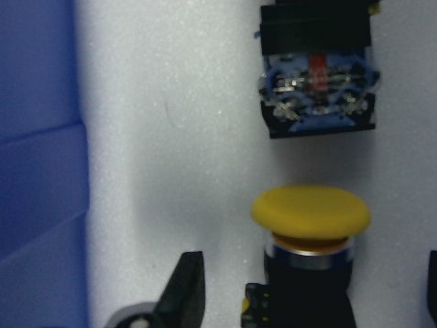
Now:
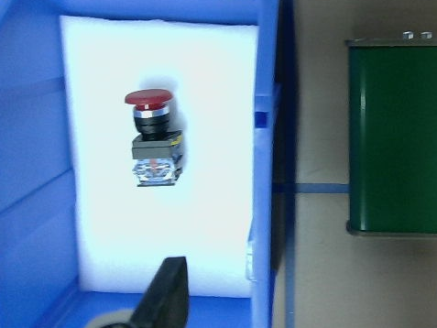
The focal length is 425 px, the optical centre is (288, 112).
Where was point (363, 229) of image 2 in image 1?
out of view
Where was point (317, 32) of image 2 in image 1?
out of view
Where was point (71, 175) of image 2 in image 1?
[81, 139]
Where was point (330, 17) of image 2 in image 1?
out of view
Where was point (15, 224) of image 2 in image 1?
out of view
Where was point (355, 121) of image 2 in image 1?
out of view
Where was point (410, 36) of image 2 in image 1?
out of view
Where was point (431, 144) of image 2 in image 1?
out of view
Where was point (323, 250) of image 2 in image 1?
out of view
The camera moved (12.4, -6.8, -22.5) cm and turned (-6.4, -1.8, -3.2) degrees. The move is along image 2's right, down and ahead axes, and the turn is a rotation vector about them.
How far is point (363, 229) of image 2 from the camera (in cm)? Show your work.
Match in image 1: out of view, so can't triangulate
Estimated depth ≈ 34.6 cm
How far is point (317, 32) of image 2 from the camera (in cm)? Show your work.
Match in image 1: out of view, so can't triangulate
Estimated depth ≈ 38.3 cm
